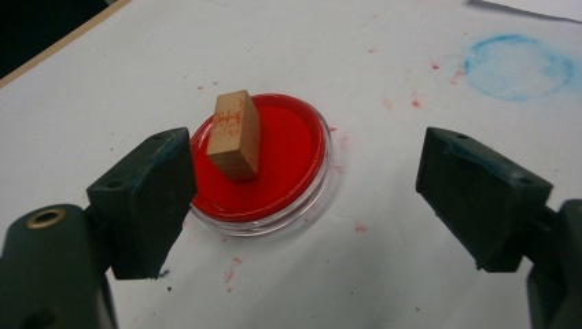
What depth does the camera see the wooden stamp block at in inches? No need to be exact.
5 inches
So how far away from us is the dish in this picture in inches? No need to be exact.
6 inches
